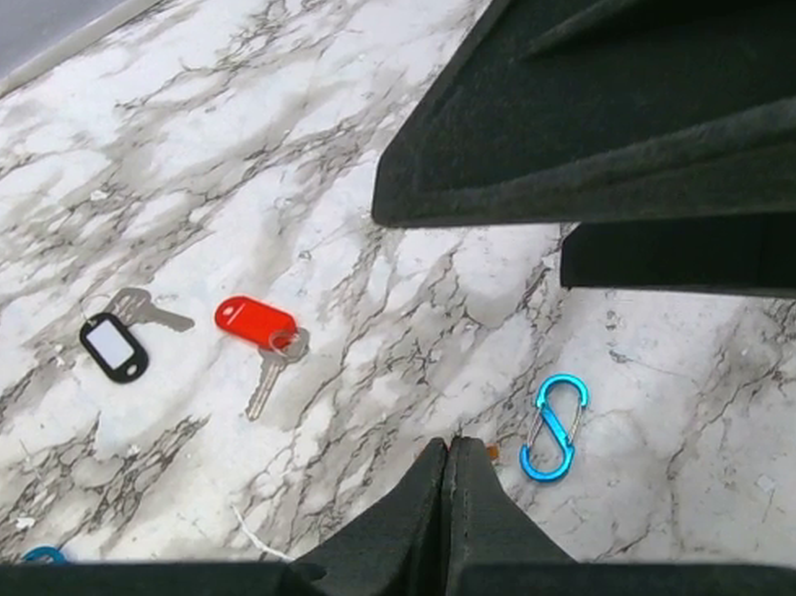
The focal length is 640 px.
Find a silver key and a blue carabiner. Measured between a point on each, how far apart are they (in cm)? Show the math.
Silver key: at (131, 306), depth ≈ 34.4 cm
Blue carabiner: at (547, 417), depth ≈ 28.6 cm
Difference in the image plane ≈ 22.7 cm
Depth difference = 34.4 − 28.6 = 5.8 cm
Straight-line distance = √(difference in the image plane² + depth difference²) = √(22.7² + 5.8²) = 23.4 cm
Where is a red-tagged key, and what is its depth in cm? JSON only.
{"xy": [243, 316], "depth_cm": 33.1}
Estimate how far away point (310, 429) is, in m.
0.300
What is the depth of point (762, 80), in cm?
7.3
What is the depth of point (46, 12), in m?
0.470
